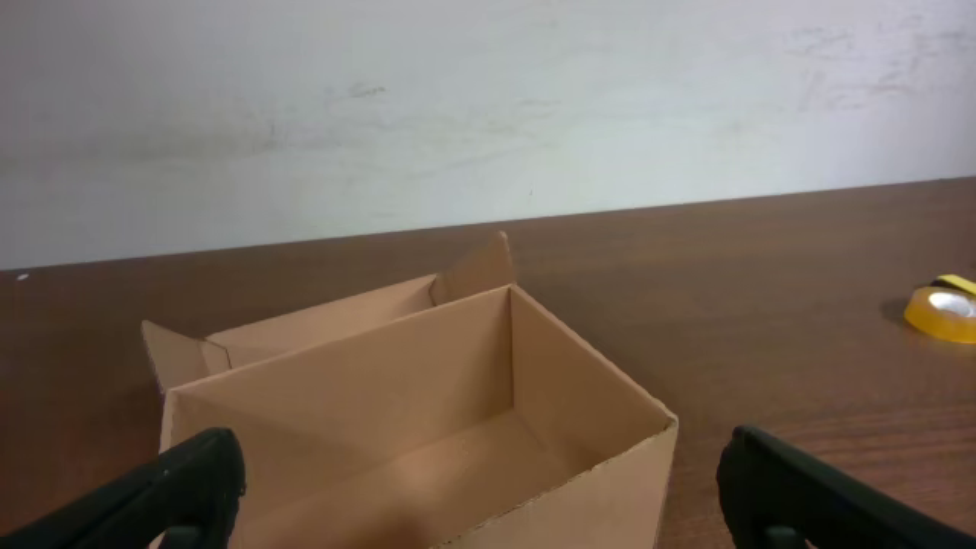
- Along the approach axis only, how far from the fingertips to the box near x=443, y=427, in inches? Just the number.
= 7.1
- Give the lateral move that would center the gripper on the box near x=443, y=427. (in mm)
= left 31
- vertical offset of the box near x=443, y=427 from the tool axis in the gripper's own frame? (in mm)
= down 162
